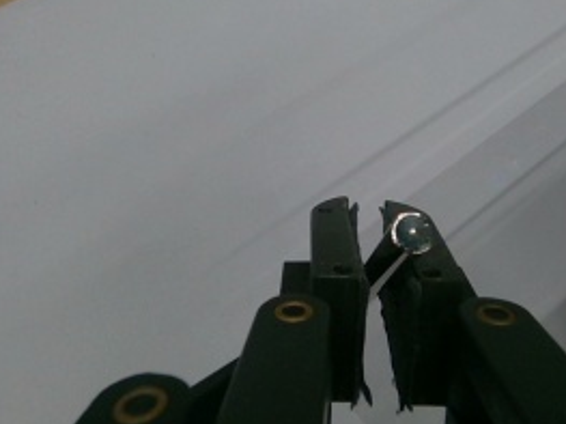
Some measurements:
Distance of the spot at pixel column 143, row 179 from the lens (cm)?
Approximately 20.8 cm

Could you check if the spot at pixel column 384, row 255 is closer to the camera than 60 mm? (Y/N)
N

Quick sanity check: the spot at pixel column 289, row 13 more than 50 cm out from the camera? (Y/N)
N

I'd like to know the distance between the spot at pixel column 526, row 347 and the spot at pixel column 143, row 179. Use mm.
Approximately 177 mm

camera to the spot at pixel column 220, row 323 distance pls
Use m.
Approximately 0.177 m

